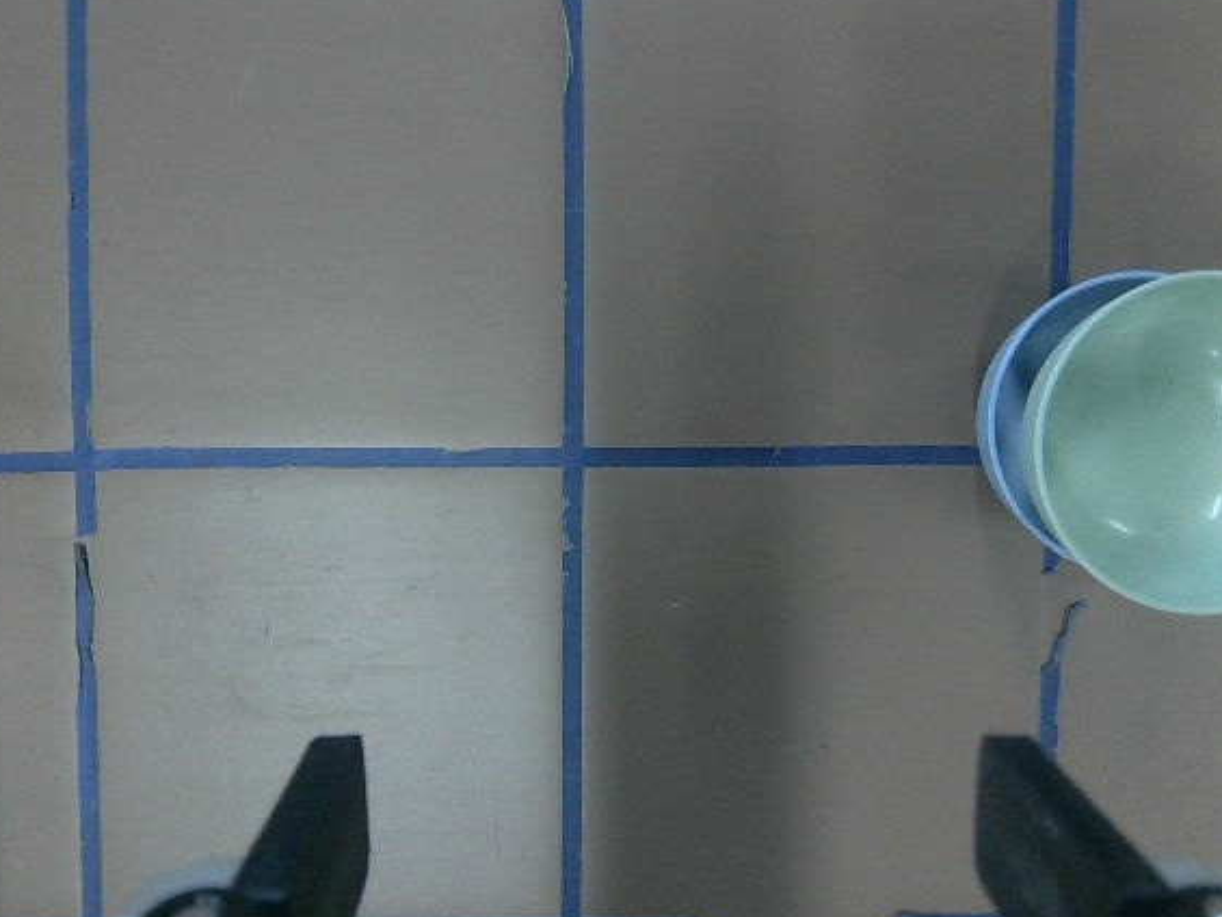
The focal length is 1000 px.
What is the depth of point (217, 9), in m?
0.491
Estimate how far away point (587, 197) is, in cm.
49.6
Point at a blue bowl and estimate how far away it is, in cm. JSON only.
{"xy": [1011, 377], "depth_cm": 45.9}
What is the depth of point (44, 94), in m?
0.493
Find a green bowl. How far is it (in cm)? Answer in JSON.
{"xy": [1134, 424], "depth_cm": 49.0}
